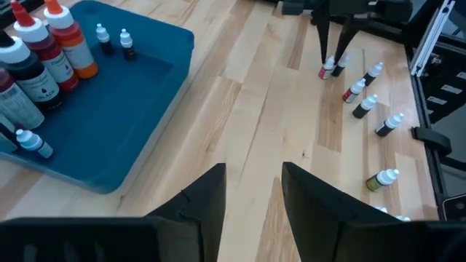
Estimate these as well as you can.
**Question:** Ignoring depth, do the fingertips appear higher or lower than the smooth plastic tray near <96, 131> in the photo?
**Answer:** lower

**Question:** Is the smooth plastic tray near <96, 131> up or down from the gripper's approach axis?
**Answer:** down

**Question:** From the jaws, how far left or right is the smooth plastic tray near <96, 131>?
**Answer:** 0.195 m left

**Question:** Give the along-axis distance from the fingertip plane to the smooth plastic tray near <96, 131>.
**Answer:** approximately 0.197 m

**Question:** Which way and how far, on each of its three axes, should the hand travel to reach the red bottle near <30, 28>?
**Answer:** 0.237 m left / 0.077 m up / 0.186 m forward

